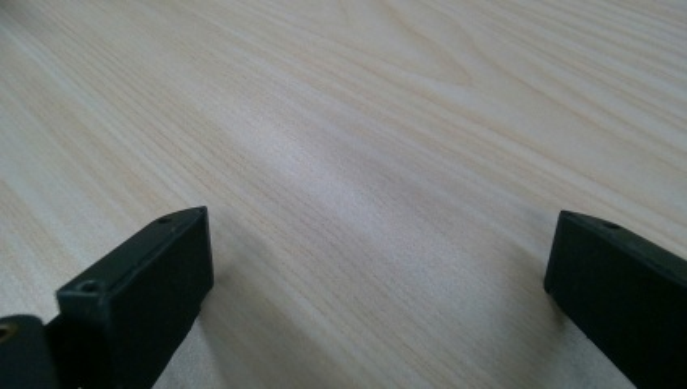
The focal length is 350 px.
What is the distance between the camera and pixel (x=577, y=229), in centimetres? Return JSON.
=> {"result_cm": 7.5}
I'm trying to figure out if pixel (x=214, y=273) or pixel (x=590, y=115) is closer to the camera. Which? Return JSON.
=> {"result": "pixel (x=214, y=273)"}
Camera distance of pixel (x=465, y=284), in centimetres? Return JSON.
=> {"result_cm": 10.1}
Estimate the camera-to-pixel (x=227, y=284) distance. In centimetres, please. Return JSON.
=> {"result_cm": 10.1}
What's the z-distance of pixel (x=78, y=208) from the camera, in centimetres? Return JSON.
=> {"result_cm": 11.2}
